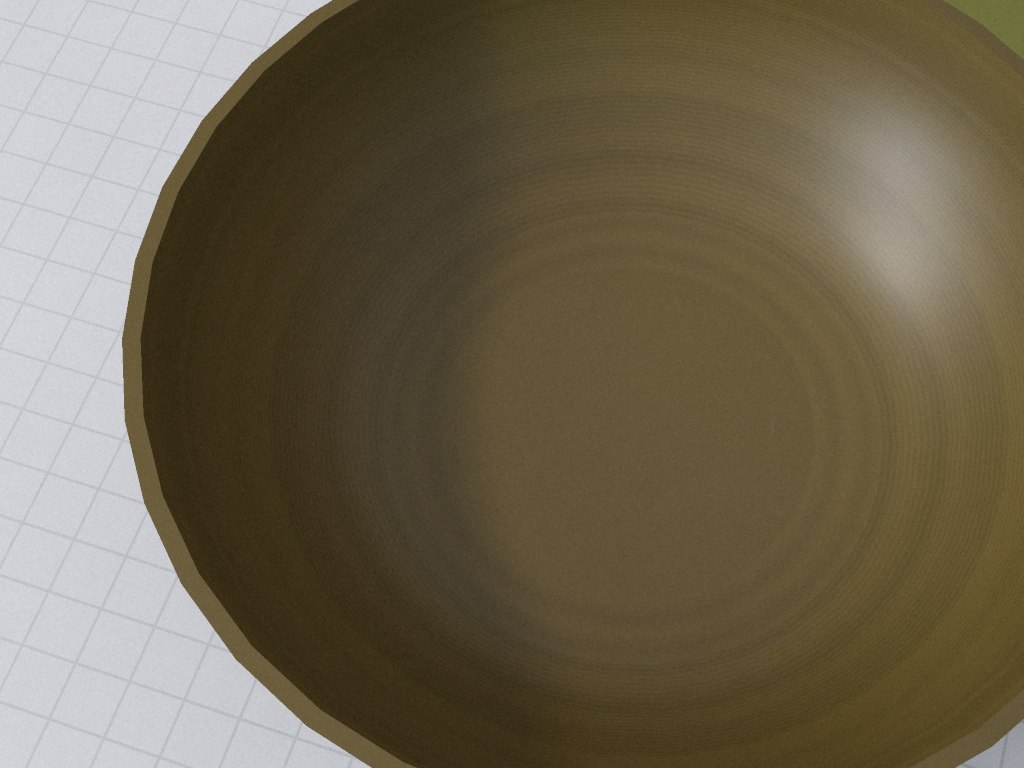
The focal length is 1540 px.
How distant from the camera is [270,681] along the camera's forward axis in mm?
224

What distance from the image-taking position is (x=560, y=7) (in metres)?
0.297

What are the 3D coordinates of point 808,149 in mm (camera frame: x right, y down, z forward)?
(58, -46, 300)

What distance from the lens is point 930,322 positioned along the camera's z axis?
0.288 m

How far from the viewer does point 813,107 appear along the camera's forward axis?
11.73 inches

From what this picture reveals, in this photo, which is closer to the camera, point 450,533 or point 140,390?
point 140,390

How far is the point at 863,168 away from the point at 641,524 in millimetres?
81

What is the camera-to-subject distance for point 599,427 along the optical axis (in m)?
0.290

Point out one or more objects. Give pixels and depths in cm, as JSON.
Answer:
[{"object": "bowl", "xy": [602, 381], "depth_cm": 29.4}]

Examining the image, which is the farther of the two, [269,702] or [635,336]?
[635,336]

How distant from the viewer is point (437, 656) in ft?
0.855

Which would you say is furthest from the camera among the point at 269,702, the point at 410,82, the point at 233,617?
the point at 410,82

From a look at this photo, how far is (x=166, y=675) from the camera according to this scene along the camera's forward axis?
27.4cm

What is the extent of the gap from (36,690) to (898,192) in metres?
0.183

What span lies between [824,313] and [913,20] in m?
0.057

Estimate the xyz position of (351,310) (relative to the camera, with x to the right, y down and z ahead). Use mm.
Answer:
(-30, -14, 293)

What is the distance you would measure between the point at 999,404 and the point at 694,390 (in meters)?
0.055

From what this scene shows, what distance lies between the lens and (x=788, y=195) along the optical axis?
11.93 inches
